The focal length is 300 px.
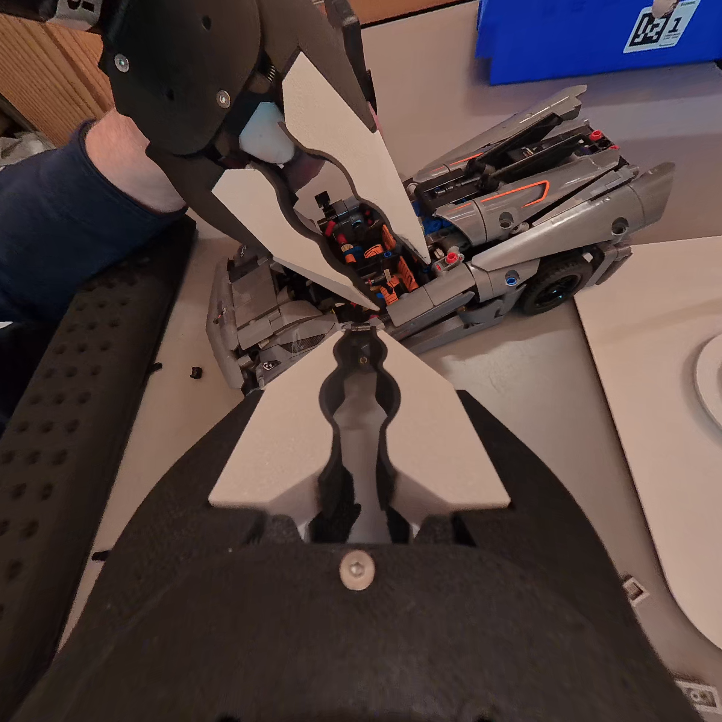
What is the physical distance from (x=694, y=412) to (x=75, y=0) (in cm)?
32.1

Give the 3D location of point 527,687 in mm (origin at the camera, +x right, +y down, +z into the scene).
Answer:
(21, 42, 39)

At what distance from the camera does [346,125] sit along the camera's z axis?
5.20 inches

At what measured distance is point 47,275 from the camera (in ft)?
0.85

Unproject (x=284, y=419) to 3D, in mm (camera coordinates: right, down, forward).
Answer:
(-21, 16, 83)

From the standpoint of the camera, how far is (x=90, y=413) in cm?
21.9

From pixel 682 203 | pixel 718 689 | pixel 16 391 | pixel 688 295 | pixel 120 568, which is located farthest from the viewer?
pixel 16 391

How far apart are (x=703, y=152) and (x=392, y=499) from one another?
14.49 inches

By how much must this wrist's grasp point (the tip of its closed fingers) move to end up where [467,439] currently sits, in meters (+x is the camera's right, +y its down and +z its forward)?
(0.027, 0.035, -0.075)

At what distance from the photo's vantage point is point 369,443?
19.4 cm

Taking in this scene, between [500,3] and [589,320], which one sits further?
[500,3]

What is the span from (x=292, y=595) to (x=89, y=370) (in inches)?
10.88

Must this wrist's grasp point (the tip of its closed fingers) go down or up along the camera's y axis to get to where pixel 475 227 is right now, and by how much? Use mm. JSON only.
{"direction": "up", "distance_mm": 59}

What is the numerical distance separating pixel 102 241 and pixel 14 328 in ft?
0.86

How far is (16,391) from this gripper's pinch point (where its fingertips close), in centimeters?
41.1

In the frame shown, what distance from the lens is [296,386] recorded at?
0.10m

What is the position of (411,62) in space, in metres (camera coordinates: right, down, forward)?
(0.064, -0.373, 0.378)

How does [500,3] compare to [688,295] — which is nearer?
[688,295]

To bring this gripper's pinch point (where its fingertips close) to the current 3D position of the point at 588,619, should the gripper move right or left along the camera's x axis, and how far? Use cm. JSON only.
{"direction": "right", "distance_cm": 3.5}

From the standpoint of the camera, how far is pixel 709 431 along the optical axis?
16.0 centimetres

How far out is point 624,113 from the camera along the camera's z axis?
0.896 ft

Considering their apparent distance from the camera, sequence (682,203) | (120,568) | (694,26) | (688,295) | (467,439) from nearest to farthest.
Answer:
1. (120,568)
2. (467,439)
3. (688,295)
4. (682,203)
5. (694,26)

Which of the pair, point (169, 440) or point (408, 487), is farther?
point (169, 440)

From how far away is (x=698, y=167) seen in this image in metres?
0.23

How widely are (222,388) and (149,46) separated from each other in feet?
0.61

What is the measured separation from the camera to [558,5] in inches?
10.33

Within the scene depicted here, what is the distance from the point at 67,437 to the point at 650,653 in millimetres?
301
